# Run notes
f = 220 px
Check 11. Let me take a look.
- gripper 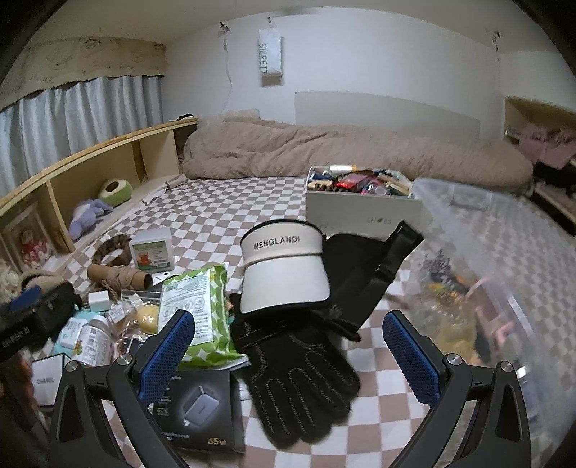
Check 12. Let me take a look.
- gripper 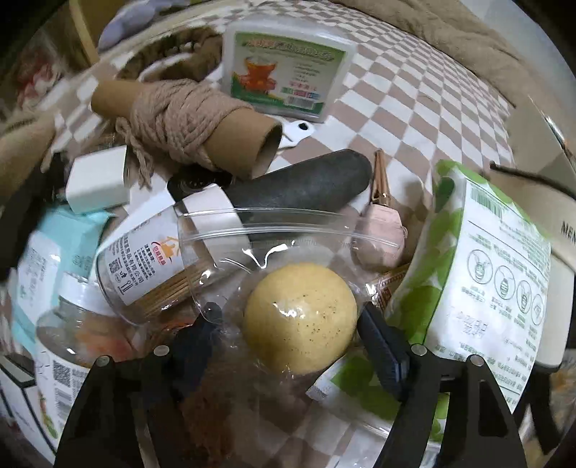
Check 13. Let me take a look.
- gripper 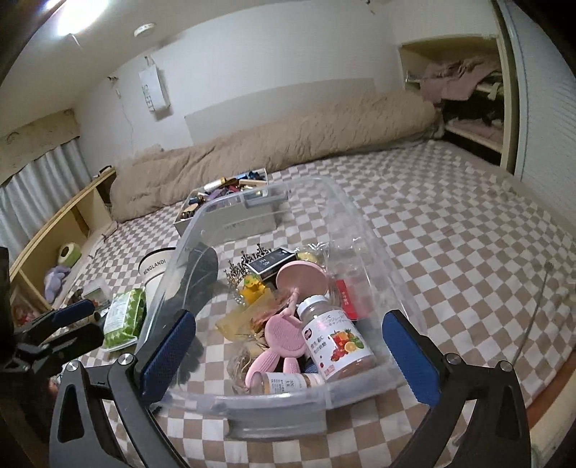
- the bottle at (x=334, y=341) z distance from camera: 22 cm
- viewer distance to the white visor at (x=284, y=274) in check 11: 34 cm
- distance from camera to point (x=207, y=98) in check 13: 99 cm
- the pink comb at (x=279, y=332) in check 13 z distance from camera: 30 cm
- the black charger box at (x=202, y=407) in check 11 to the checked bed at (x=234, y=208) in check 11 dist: 61 cm
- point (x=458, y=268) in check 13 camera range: 37 cm
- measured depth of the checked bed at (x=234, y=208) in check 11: 70 cm
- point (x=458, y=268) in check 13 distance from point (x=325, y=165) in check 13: 72 cm
